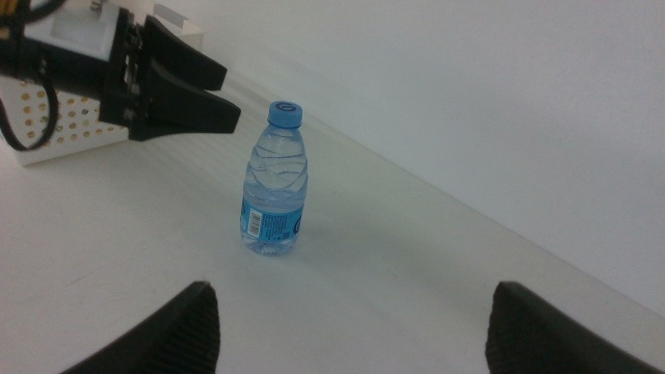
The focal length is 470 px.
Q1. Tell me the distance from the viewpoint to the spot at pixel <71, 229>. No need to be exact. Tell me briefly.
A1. Maybe 477 millimetres.

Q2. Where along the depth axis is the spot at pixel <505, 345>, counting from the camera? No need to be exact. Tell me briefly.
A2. The depth is 107 millimetres.

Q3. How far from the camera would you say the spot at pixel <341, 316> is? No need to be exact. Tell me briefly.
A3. 451 millimetres or so.

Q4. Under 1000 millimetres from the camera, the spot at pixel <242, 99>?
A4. yes

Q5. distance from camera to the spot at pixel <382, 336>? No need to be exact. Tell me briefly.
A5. 442 millimetres from the camera.

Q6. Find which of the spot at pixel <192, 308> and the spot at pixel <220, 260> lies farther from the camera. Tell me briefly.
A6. My answer is the spot at pixel <220, 260>.

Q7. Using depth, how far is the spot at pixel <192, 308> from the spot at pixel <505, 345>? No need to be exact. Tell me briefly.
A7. ~70 millimetres

